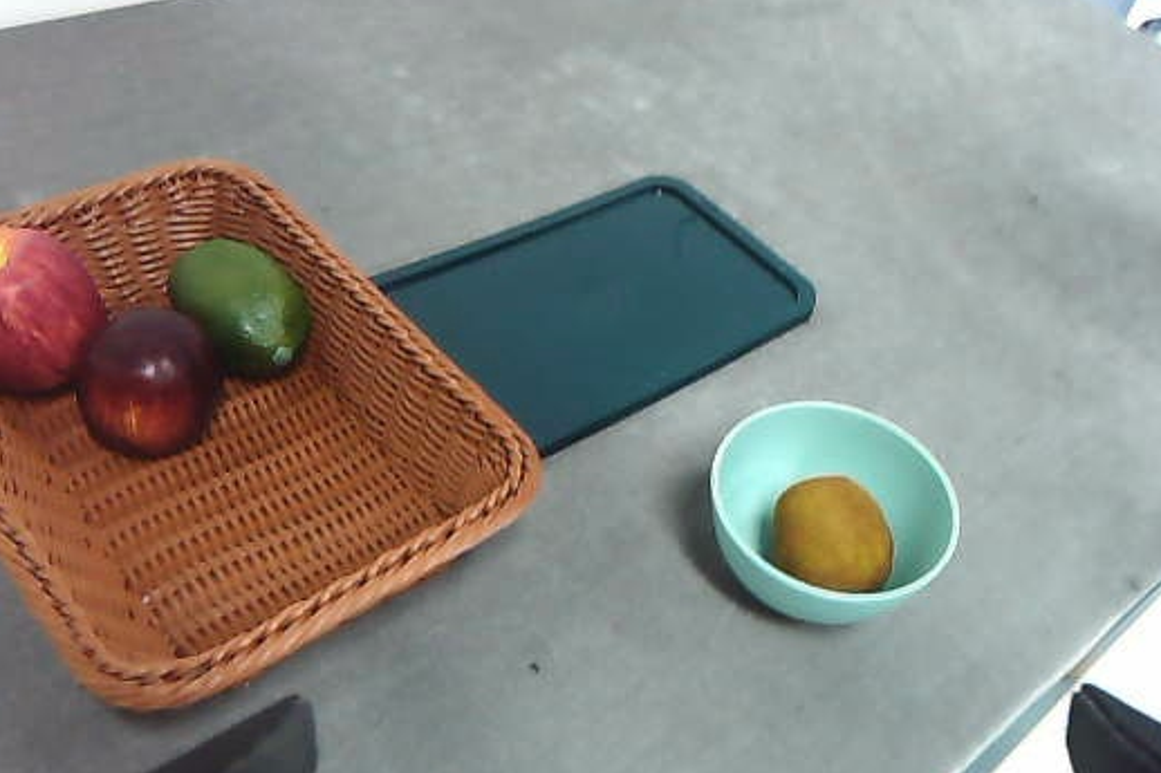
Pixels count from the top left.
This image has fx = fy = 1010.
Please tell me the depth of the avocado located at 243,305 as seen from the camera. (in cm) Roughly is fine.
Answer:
~49 centimetres.
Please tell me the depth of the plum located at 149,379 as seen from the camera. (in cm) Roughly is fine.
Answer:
~45 centimetres.
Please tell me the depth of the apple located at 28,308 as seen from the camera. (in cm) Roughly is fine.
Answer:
~45 centimetres.
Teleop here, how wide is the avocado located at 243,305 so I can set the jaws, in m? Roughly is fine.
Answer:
~0.05 metres.
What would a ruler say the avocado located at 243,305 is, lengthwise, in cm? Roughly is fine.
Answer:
~7 centimetres.
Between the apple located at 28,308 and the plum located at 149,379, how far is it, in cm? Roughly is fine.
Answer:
~6 centimetres.
